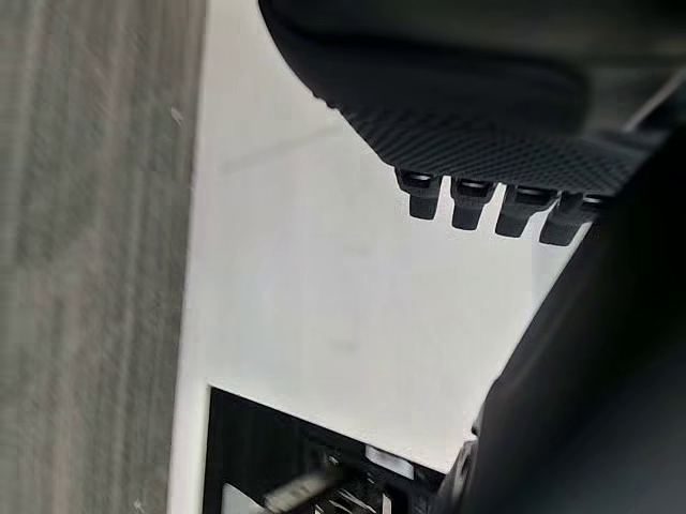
Farther one, the spot at pixel [526, 318] or the spot at pixel [567, 182]?
the spot at pixel [526, 318]
Please report the distance between the lens and the spot at pixel [654, 140]. Round it.
0.05 metres
Using depth, how far is the spot at pixel [526, 318] from the spot at pixel [548, 153]? Round it.
0.28 metres
What depth does the camera see the spot at pixel [593, 392] at? Round it.
0.04 metres
Tell me the distance between the camera and the spot at pixel [548, 153]. Round it.
0.06 metres
